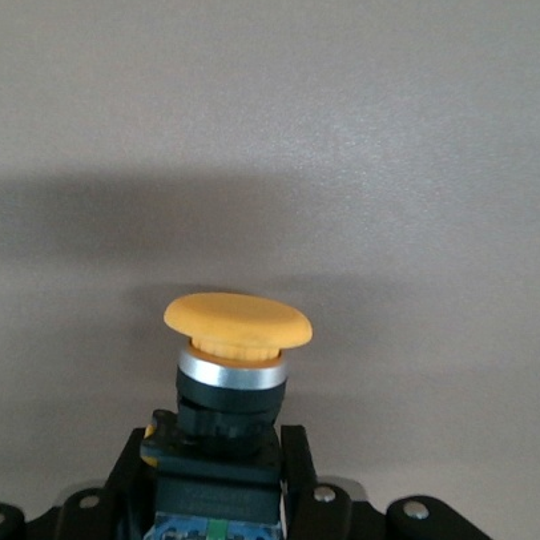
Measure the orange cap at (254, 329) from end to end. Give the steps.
Real span ≈ 4.1 cm
Opposite edges: (163, 317), (311, 337)
Apparent span = √((311 − 163)² + (337 − 317)²) = 149 px
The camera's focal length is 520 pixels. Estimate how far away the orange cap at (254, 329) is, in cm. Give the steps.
Depth = focal length × real span / apparent span = 520 × 4.1 / 149 = 14.3 cm
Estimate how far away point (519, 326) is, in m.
0.167
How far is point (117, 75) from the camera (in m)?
0.152
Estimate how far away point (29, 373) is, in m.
0.164
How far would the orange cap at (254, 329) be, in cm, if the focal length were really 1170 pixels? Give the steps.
Depth = focal length × real span / apparent span = 1170 × 4.1 / 149 = 32.2 cm
